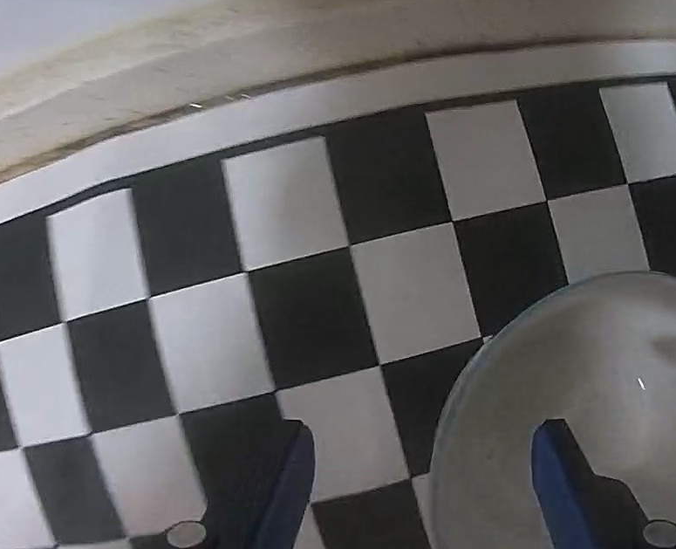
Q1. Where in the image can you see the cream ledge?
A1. <329, 38>

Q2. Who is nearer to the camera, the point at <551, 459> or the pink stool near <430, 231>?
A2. Not in the image.

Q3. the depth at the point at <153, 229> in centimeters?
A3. 18.6

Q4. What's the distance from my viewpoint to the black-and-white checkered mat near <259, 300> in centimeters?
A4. 18.5

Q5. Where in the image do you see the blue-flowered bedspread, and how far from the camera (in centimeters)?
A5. Not in the image.

